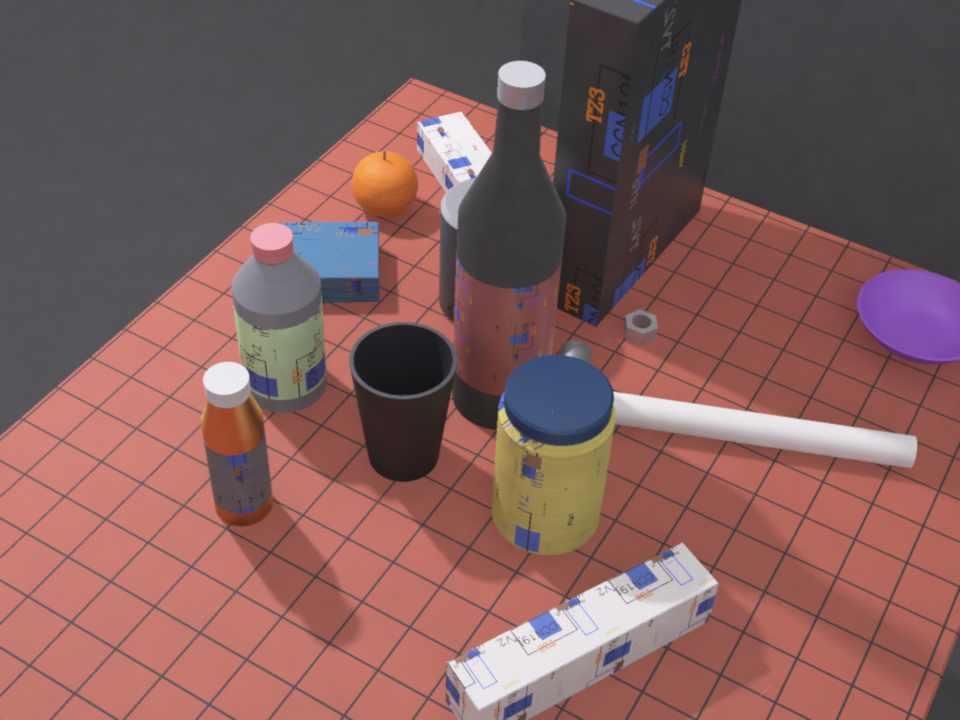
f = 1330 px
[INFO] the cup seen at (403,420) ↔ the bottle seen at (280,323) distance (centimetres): 12.1
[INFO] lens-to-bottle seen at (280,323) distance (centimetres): 97.1
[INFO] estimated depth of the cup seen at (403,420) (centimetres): 93.4
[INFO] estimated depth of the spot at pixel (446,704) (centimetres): 86.7
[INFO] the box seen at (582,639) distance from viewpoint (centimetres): 85.1
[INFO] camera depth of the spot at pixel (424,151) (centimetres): 126.5
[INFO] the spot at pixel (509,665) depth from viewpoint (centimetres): 83.5
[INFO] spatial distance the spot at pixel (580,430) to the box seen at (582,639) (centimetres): 13.4
